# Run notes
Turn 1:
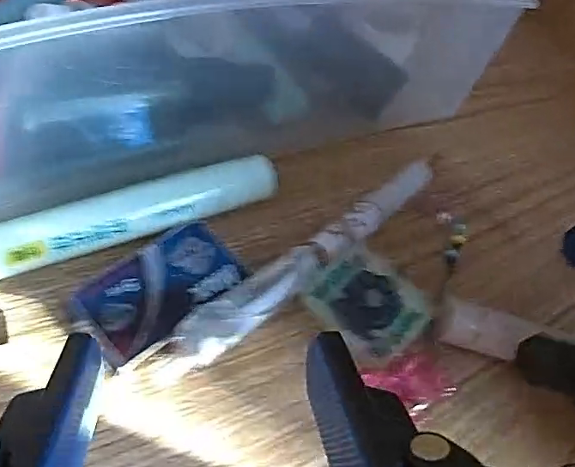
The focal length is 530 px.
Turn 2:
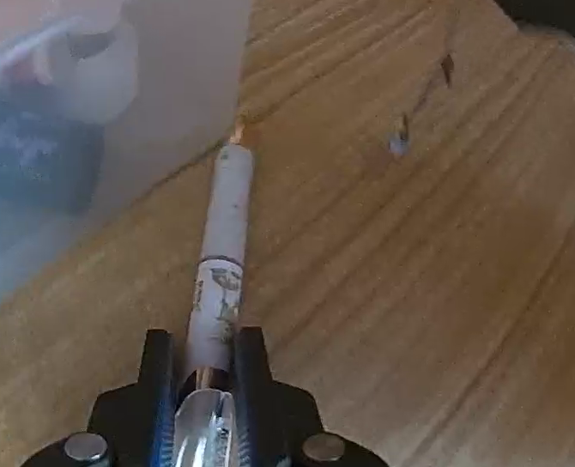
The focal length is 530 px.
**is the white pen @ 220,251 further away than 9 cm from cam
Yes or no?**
Yes

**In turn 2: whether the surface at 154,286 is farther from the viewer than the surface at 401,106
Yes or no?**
No

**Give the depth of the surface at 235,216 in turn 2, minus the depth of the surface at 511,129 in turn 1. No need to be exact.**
-11 cm

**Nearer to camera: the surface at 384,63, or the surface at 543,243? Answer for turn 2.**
The surface at 543,243

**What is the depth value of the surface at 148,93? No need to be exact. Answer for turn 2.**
Approximately 12 cm

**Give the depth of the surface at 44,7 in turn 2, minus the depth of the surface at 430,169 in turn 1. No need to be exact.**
-8 cm

